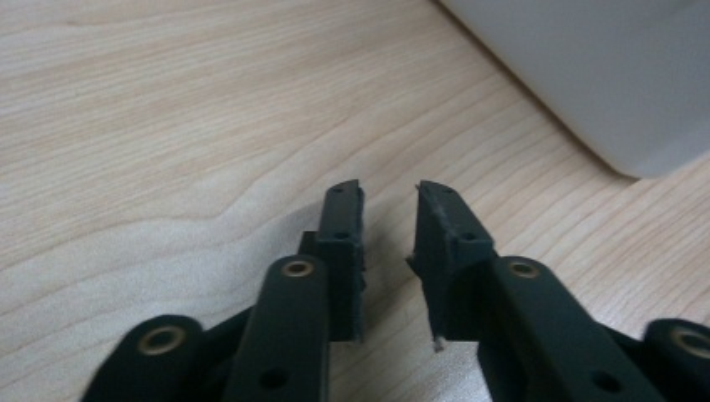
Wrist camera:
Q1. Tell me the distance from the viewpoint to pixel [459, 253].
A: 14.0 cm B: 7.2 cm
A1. B

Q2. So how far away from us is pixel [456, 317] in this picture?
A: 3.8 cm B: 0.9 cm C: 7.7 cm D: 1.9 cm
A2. C

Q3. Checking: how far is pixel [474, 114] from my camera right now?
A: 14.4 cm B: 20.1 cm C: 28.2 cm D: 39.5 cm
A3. A

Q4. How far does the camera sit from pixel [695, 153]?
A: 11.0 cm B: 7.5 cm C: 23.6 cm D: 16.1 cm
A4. A

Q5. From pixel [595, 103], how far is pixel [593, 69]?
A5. 1.1 cm

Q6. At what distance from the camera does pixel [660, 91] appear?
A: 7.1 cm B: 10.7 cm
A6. B

